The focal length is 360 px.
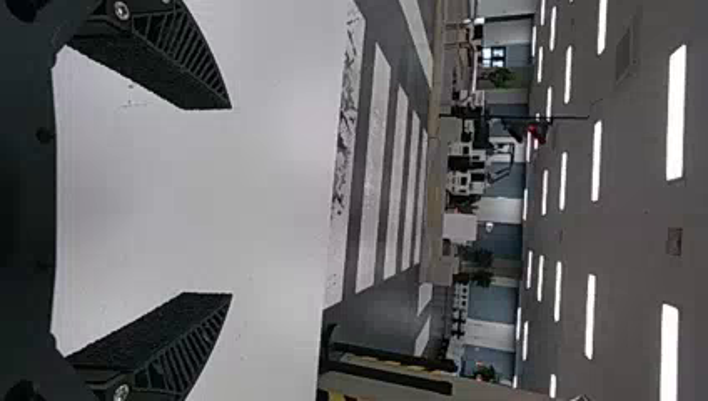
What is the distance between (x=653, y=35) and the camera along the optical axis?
4003 mm

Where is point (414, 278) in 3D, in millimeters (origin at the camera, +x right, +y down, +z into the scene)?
(905, 1300, 5948)

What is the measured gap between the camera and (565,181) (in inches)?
301.65

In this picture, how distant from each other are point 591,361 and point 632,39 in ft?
14.608

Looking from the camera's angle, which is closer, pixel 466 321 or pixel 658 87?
pixel 658 87

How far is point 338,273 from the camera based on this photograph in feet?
8.924

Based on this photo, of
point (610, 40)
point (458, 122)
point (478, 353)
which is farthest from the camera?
point (478, 353)

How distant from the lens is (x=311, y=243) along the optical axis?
554 millimetres

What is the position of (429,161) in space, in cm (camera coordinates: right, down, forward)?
(130.5, -70.1, 674.7)

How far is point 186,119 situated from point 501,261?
13.614m

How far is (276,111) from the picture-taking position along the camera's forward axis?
17.64 inches

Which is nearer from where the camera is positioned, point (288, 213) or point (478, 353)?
point (288, 213)

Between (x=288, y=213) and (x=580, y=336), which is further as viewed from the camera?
(x=580, y=336)

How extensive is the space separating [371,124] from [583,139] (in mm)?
5107

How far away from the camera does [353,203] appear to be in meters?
2.923

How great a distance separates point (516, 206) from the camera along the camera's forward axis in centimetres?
1254.0

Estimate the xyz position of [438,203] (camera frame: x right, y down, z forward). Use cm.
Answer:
(156.7, 8.1, 724.4)

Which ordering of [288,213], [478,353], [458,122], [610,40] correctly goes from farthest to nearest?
[478,353]
[458,122]
[610,40]
[288,213]

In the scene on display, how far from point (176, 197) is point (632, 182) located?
5218 millimetres

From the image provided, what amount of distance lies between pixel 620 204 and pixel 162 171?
5.569 m

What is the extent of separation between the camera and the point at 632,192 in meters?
4.251

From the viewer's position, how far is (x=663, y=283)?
3411mm

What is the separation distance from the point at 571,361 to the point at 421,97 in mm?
5180
